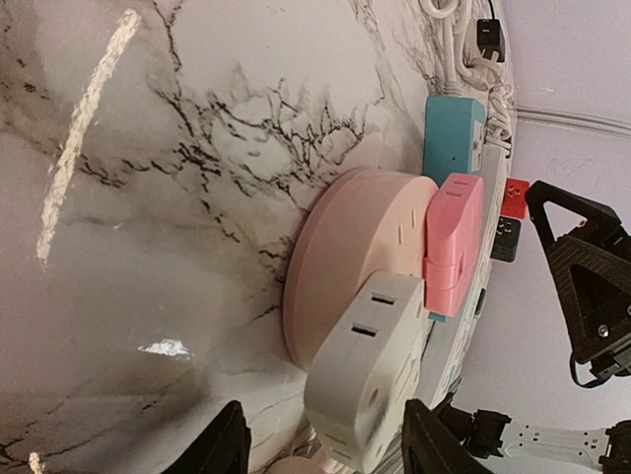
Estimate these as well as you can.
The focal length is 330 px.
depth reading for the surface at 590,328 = 14.0 cm
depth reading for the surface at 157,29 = 6.0 cm
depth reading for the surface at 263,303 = 11.2 cm
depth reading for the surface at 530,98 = 69.3 cm
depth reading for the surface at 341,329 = 8.9 cm
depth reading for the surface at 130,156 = 6.5 cm
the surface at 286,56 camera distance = 9.5 cm
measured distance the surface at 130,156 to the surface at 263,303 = 6.6 cm
